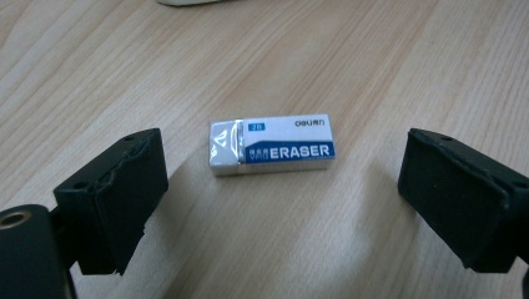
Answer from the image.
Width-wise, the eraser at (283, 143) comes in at 19 mm.
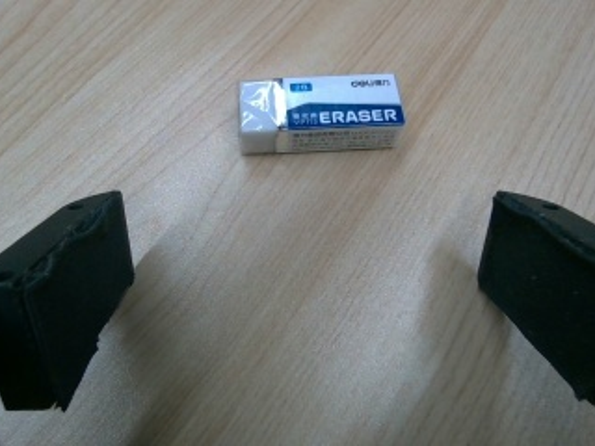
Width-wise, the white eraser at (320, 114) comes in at 20 mm.
